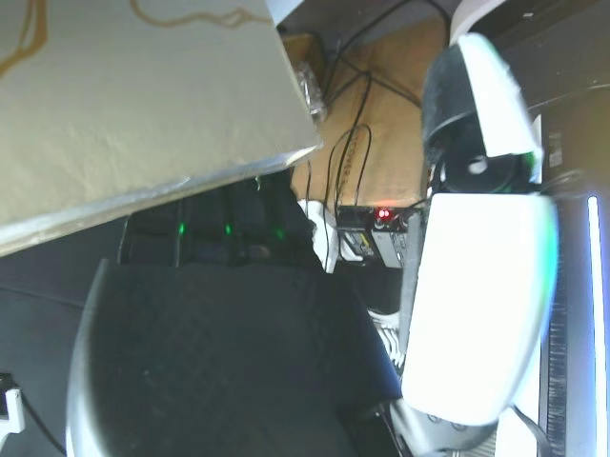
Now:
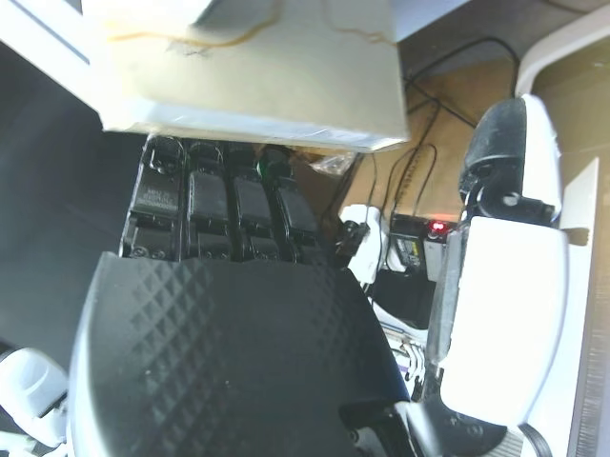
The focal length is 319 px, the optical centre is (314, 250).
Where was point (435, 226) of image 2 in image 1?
[380, 213]
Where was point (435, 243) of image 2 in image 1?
[382, 232]
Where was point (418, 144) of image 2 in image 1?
[353, 125]
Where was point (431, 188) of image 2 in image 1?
[371, 172]
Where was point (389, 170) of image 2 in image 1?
[328, 157]
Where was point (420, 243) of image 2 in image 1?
[368, 234]
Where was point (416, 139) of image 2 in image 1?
[351, 120]
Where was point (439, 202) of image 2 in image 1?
[381, 187]
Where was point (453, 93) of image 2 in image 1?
[384, 63]
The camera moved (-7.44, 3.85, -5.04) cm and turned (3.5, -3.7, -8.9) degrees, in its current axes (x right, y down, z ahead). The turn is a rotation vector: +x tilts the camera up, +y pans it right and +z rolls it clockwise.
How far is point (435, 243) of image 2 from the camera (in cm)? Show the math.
In image 1: (382, 232)
Lens distortion: small
Corrected for the turn = (382, 232) rotated by (-3.5, 3.7, 8.9) degrees = (404, 264)
Shift in x = 404 - 435 = -31 px
Pixels from centre = 404 - 314 = 90 px
Depth = (focal length · move right - pixels from centre · move ahead) / shift = (319 · (-7.44) - 90 · (-5.04)) / (-31) = (-2373.36 - (-453.6)) / (-31) = -1919.76 / (-31) = 61.9 cm
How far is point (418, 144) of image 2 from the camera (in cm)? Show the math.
In image 1: (353, 125)
Lens distortion: small
Corrected for the turn = (353, 125) rotated by (-3.5, 3.7, 8.9) degrees = (390, 155)
Shift in x = 390 - 418 = -28 px
Pixels from centre = 390 - 314 = 76 px
Depth = (focal length · move right - pixels from centre · move ahead) / shift = (319 · (-7.44) - 76 · (-5.04)) / (-28) = (-2373.36 - (-383.04)) / (-28) = -1990.32 / (-28) = 71.1 cm
